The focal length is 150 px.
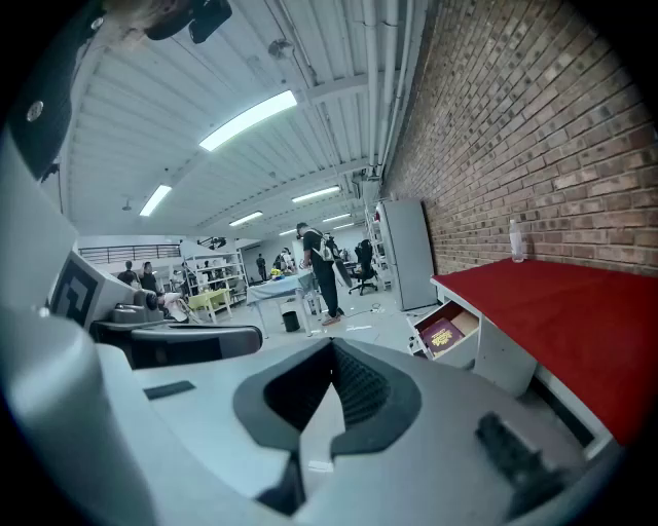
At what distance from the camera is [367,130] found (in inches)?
84.74

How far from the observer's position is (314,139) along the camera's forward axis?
2.183 m

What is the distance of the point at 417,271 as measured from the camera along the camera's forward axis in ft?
6.182

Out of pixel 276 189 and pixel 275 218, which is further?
pixel 275 218

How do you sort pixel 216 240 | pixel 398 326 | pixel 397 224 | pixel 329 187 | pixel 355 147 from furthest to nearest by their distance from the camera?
pixel 216 240 → pixel 329 187 → pixel 355 147 → pixel 397 224 → pixel 398 326

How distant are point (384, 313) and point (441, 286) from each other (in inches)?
63.97

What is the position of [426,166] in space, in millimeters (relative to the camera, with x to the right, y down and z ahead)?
(1067, -1097, 1461)

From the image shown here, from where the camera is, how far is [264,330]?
79.59 inches

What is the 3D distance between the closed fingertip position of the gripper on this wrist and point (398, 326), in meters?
1.858

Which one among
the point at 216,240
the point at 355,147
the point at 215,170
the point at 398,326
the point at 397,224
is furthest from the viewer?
the point at 216,240

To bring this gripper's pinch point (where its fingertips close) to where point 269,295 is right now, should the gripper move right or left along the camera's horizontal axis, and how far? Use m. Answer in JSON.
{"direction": "left", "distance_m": 0.799}

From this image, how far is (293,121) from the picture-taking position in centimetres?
170.1

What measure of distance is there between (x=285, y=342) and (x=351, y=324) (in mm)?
910

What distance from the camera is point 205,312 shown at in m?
3.373

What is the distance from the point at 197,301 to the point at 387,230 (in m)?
4.182

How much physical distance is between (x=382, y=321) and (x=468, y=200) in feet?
5.308

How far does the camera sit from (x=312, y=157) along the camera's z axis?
2690 mm

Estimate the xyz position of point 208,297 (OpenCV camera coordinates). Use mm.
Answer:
(-2798, 793, 2863)

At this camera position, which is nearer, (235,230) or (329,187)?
(329,187)

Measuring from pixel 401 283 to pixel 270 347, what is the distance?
1887 millimetres

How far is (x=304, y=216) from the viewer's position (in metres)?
4.510

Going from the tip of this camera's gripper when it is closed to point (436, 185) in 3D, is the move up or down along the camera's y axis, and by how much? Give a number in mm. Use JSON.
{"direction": "up", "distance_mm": 880}

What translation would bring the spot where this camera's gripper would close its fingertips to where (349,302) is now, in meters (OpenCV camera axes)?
(0.310, 0.735, 2.828)

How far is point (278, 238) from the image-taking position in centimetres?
461.3

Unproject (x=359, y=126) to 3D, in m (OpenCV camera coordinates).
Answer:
(0.422, -2.206, 2.030)

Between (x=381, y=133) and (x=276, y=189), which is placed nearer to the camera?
(x=381, y=133)

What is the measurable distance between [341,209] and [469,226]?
3840mm
